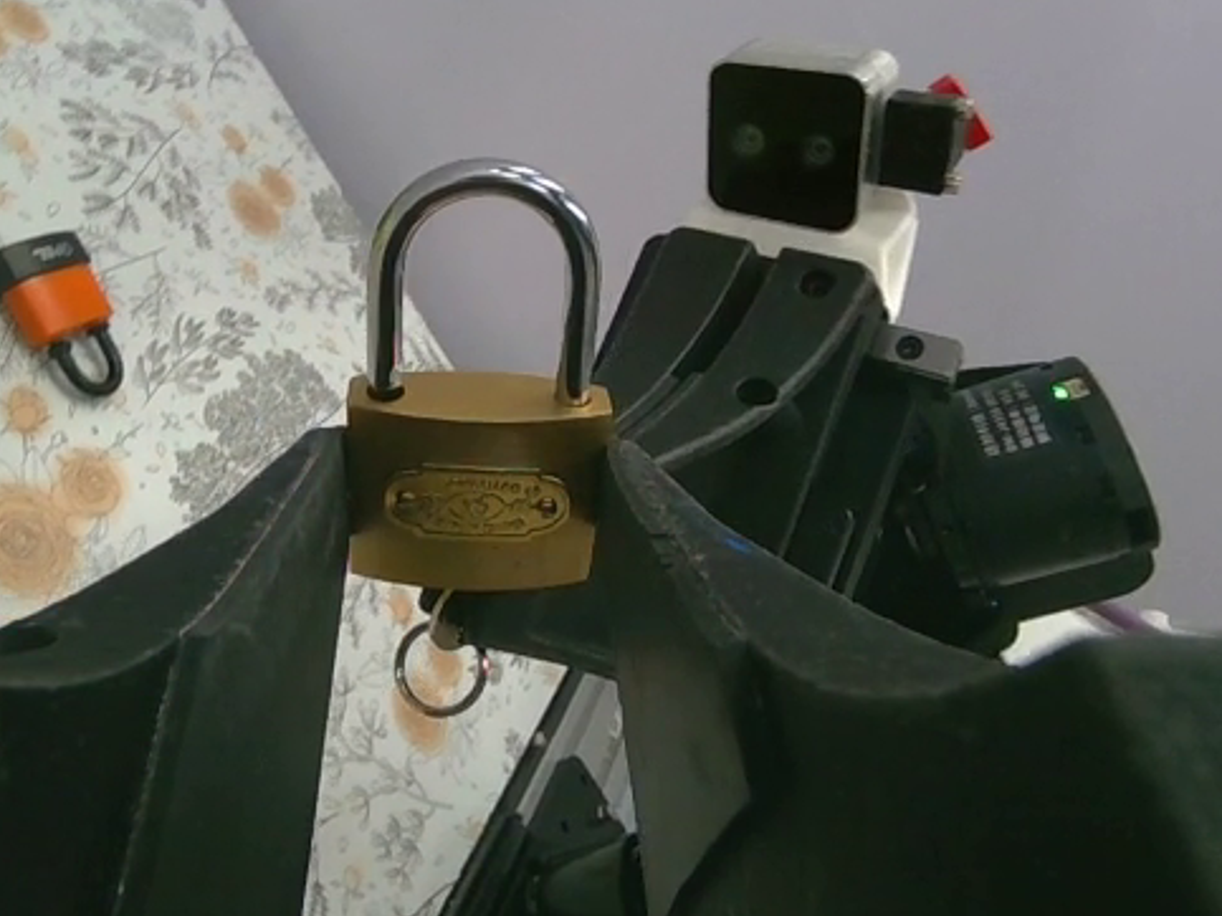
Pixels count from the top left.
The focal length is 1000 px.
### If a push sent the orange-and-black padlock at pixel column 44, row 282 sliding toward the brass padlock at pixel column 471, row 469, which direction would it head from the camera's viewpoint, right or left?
right

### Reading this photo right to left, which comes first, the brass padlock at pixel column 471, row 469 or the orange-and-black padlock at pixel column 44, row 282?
the brass padlock

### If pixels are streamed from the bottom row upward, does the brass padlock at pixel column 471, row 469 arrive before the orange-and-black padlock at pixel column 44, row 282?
yes

